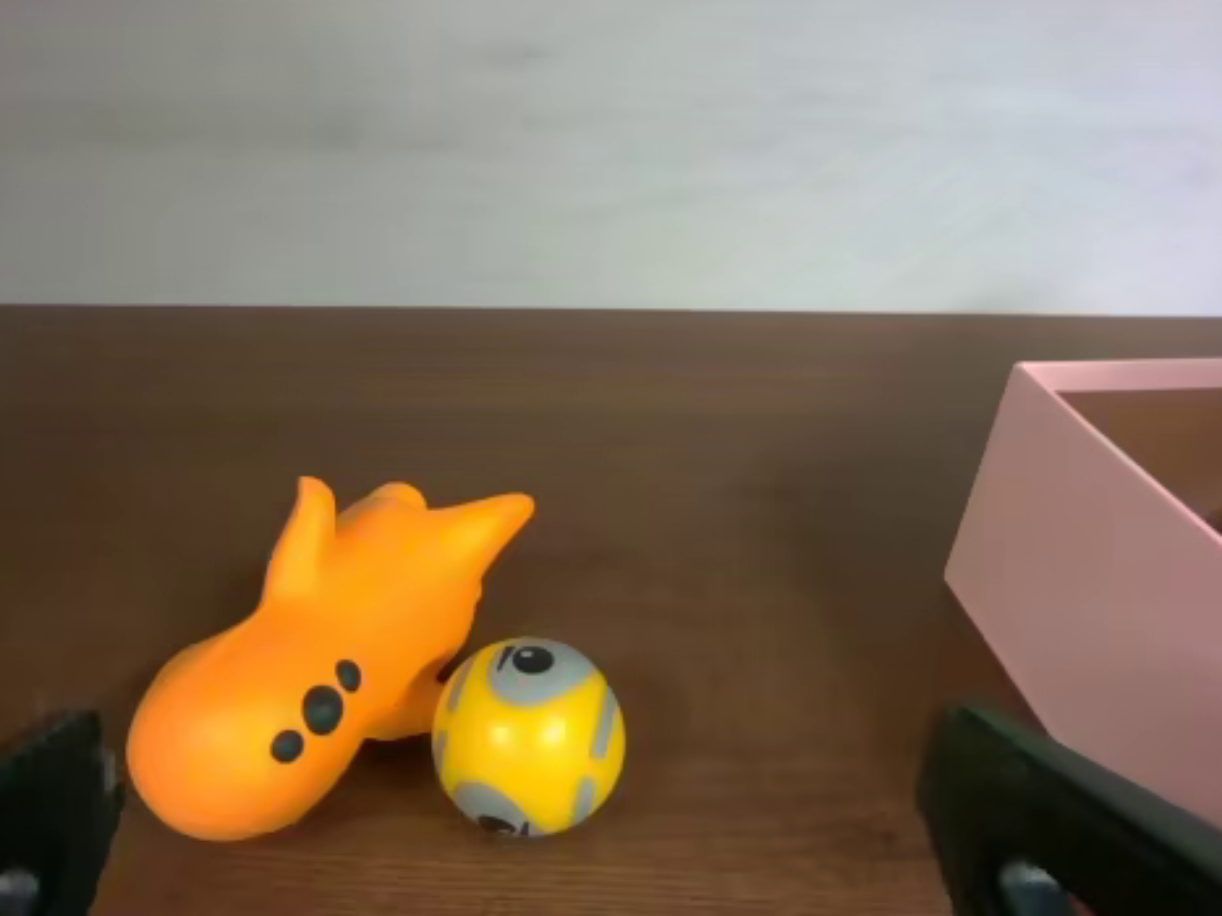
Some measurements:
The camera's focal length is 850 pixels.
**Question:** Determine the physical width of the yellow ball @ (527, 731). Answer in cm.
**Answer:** 5.6

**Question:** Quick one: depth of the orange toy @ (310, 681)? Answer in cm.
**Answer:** 24.9

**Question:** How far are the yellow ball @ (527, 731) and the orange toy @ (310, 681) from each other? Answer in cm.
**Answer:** 6.6

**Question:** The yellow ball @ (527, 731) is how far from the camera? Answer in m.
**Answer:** 0.234

